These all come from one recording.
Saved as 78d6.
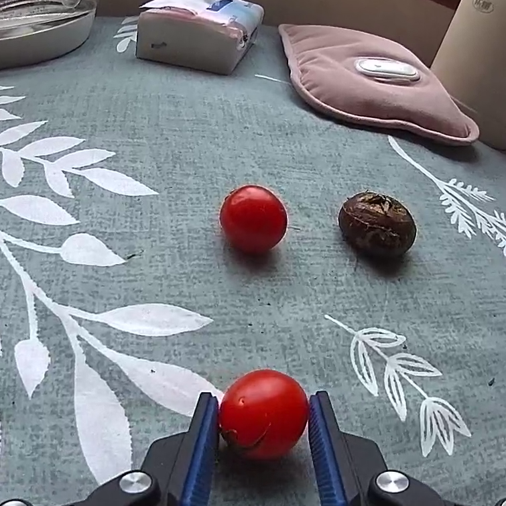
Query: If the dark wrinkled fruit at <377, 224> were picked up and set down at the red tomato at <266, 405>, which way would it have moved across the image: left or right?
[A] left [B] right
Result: A
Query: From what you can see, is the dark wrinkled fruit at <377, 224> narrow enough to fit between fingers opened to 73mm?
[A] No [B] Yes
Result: B
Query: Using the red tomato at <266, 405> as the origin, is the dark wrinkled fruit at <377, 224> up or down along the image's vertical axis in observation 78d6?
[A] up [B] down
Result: A
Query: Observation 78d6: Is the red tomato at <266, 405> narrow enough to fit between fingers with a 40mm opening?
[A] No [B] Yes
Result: B
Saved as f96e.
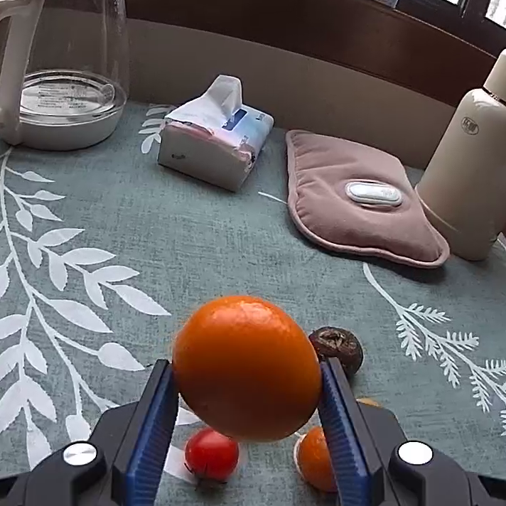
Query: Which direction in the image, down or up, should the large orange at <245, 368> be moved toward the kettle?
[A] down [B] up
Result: B
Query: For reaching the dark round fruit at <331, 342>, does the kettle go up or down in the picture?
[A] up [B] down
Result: B
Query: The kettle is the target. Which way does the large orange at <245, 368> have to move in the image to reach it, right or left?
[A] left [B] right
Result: A
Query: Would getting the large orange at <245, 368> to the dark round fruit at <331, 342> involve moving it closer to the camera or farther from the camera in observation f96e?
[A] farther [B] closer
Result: A
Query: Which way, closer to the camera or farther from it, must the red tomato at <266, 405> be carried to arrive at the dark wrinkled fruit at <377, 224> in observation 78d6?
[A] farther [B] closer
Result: A
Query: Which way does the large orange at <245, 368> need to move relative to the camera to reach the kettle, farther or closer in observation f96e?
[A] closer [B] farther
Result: B
